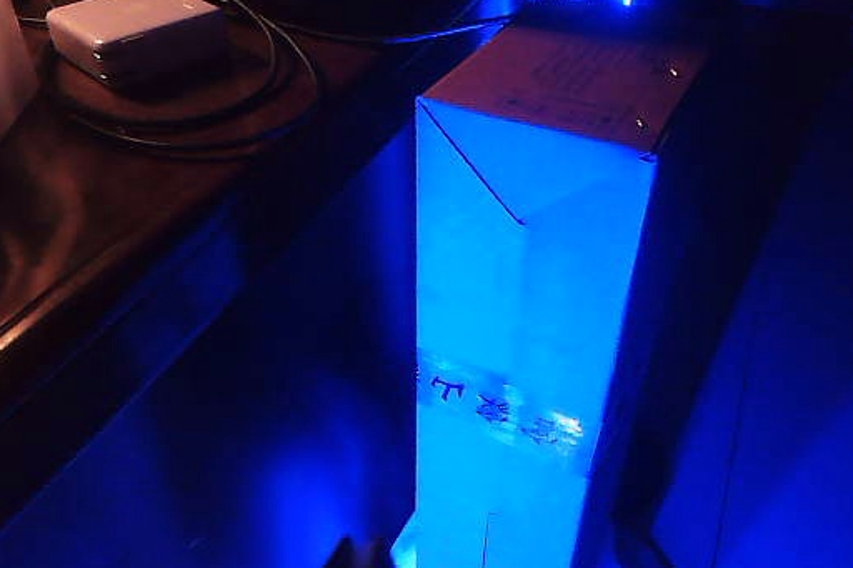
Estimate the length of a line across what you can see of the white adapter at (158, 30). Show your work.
Actual size ≈ 9.6 cm
Endpoints: (62, 56), (223, 14)
Apparent size = sqrt((223 - 62)^2 + (56 - 14)^2) = 166 px
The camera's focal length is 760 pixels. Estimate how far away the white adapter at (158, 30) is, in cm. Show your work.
Depth = focal length * actual size / apparent size = 760 * 9.6 / 166 = 44.0 cm
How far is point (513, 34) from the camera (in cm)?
41.4
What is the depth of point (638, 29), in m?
0.420
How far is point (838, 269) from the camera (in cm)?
155.3
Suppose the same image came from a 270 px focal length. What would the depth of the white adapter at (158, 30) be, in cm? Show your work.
Depth = focal length * actual size / apparent size = 270 * 9.6 / 166 = 15.6 cm
